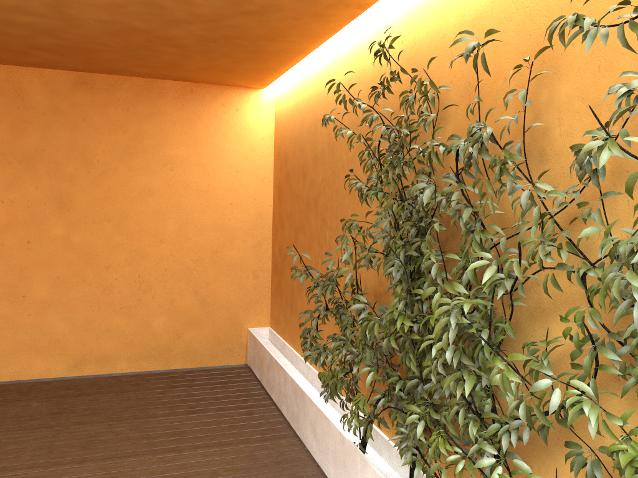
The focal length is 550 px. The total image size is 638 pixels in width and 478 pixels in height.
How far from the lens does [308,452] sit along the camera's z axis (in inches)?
157

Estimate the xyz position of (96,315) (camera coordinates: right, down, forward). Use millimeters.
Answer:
(-2234, 768, 5558)

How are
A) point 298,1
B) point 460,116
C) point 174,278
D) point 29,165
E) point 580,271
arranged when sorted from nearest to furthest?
1. point 580,271
2. point 460,116
3. point 298,1
4. point 29,165
5. point 174,278

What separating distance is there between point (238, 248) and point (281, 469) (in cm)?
274

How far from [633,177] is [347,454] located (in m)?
2.46

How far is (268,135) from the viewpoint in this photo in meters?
5.98

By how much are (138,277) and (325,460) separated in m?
2.94

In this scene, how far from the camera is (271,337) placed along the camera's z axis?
19.7ft

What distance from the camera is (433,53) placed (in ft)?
9.42

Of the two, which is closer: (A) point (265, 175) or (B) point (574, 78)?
(B) point (574, 78)

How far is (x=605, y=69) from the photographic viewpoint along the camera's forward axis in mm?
1837

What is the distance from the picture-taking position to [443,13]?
279cm

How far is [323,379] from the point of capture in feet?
10.2

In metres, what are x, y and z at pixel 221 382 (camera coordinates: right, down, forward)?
(-0.96, 1.41, 5.43)

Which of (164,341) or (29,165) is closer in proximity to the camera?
(29,165)

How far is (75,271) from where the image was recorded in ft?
17.9

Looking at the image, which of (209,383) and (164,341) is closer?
(209,383)

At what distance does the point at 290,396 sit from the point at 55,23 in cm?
327

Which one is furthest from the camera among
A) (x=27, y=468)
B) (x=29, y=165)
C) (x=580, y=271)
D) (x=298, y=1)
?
(x=29, y=165)

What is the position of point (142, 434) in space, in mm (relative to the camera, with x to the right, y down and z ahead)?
(-1347, 1490, 4214)

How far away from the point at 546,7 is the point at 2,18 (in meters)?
3.48

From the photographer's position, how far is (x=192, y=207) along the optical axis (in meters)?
5.78

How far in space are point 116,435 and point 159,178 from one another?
8.43 ft
